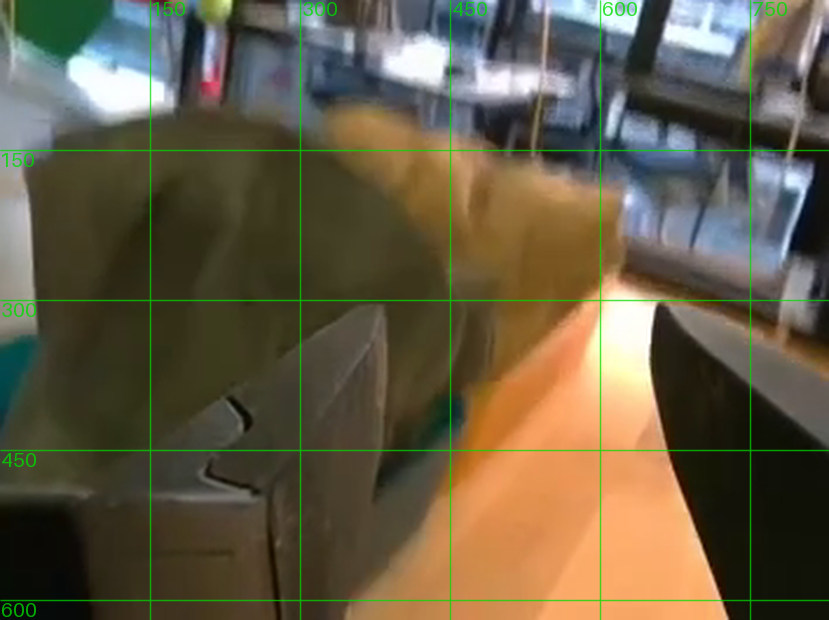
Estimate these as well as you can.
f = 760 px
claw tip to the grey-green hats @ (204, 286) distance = 18 centimetres
